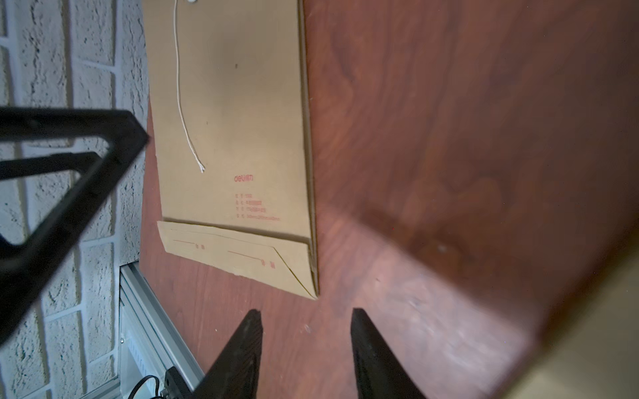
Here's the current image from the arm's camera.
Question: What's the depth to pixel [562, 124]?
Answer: 8.3cm from the camera.

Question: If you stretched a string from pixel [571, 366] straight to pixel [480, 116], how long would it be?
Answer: Roughly 9.8cm in a straight line.

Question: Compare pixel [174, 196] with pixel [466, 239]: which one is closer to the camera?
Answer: It's pixel [466, 239].

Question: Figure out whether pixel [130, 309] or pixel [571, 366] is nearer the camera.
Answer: Pixel [571, 366] is in front.

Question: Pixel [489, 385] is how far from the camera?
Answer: Approximately 10.3cm.

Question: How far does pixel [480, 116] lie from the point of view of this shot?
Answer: Estimated at 9.6cm.

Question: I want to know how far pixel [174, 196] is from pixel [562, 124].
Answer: About 30.1cm, straight-line.

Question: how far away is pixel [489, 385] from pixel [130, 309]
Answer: 49.9cm

